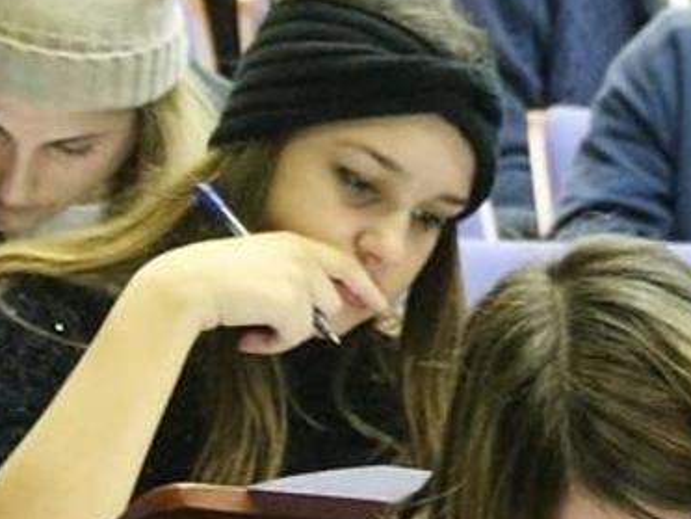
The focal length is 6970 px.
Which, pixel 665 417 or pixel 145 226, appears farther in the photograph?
pixel 145 226

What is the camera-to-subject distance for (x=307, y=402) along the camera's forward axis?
500 cm

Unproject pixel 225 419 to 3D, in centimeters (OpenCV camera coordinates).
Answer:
(-8, 11, 493)

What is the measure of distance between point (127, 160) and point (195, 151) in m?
0.11

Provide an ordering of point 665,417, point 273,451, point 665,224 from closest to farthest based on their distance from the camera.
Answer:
point 665,417, point 273,451, point 665,224

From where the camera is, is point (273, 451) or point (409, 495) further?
point (273, 451)

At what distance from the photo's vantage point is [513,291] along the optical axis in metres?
3.96

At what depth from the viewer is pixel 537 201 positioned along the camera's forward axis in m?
7.05

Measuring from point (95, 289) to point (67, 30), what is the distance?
54 cm

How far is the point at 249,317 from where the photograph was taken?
4.78m

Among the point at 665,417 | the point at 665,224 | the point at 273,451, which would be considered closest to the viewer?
the point at 665,417

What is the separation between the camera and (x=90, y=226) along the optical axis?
5.32 meters

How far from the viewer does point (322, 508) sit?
4319 millimetres

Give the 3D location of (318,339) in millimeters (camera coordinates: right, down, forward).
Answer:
(-19, 57, 4986)

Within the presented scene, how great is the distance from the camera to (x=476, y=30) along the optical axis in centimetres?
516

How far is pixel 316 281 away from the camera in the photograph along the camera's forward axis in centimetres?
483

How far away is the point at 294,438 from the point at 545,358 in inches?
43.5

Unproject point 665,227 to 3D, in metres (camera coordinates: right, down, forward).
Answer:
(0.31, -0.03, 6.83)

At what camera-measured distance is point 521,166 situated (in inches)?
291

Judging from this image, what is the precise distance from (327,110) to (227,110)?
0.41 feet

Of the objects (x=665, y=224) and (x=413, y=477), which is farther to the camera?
(x=665, y=224)

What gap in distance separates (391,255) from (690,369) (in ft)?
3.73

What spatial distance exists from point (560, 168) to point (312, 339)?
6.96 ft
